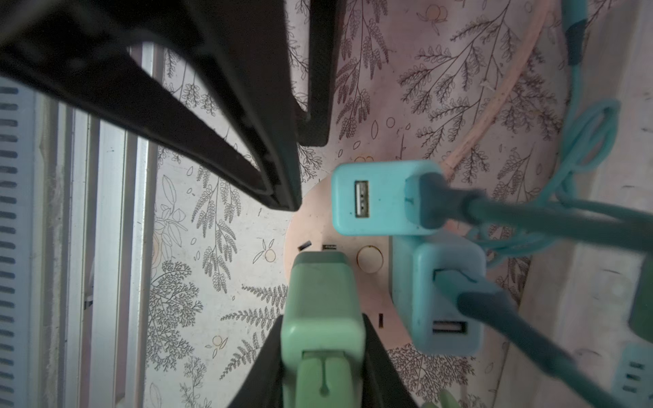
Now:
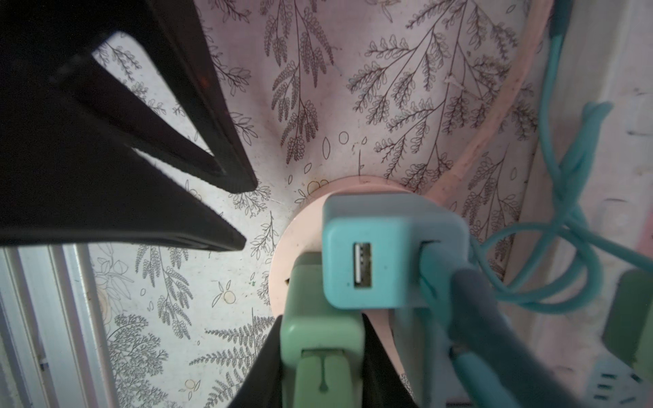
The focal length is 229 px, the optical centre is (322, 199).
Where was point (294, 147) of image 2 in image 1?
[347, 125]
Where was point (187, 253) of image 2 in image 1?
[240, 209]
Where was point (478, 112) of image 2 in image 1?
[508, 112]
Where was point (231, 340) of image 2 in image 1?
[264, 299]
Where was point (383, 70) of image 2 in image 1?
[428, 71]
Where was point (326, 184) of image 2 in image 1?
[371, 161]
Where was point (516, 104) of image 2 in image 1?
[541, 109]
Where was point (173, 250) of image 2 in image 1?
[228, 204]
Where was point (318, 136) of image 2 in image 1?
[368, 119]
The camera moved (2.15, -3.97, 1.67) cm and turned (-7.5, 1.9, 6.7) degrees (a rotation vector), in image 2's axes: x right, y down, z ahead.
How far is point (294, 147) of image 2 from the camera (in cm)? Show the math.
In image 1: (347, 125)
Lens distortion: small
Corrected for the turn = (347, 125) rotated by (7.5, -1.9, -6.7) degrees = (329, 88)
Disparity in y = 88 - 147 = -59 px
Pixels from centre = 88 - 199 = -111 px
Depth = (focal length * move down - pixels from centre * move ahead) / disparity = (229 * (-3.97) - (-111) * 1.67) / (-59) = (-909.13 - (-185.37)) / (-59) = -723.76 / (-59) = 12.3 cm
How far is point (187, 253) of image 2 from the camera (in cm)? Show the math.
In image 1: (240, 209)
Lens distortion: small
Corrected for the turn = (240, 209) rotated by (7.5, -1.9, -6.7) degrees = (231, 189)
Disparity in y = 189 - 253 = -64 px
Pixels from centre = 189 - 199 = -10 px
Depth = (focal length * move down - pixels from centre * move ahead) / disparity = (229 * (-3.97) - (-10) * 1.67) / (-64) = (-909.13 - (-16.7)) / (-64) = -892.43 / (-64) = 13.9 cm
